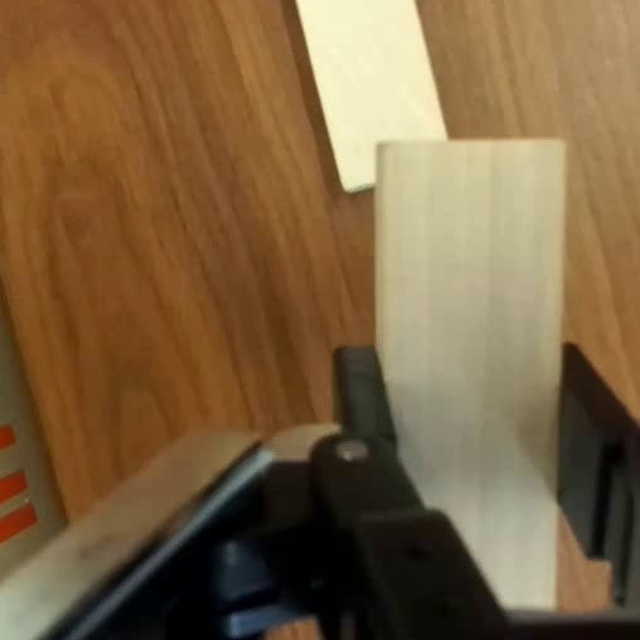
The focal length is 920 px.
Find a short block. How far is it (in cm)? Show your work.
Location: (367, 54)
Opposite edges: (313, 77), (428, 48)
Span in pixels = √((428 − 313)² + (77 − 48)²) = 119 px
Real span ≈ 3.0 cm
Depth = focal length × real span ÷ span in pixels = 920 × 3.0 ÷ 119 = 23.2 cm
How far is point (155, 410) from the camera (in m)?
0.270
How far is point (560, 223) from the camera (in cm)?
14.9
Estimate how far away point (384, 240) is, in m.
0.154
